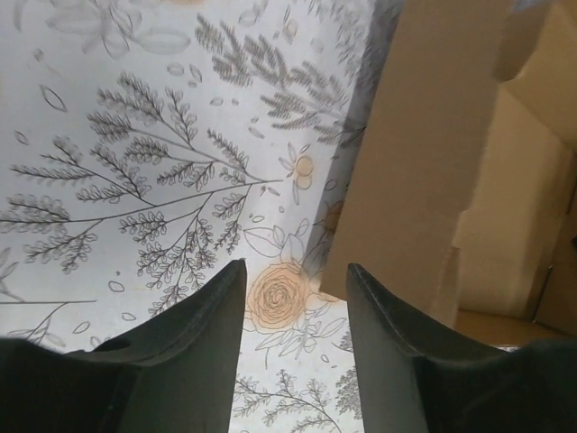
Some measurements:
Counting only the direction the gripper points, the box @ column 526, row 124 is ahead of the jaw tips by 7.6 inches.
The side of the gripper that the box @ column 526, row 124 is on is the right.
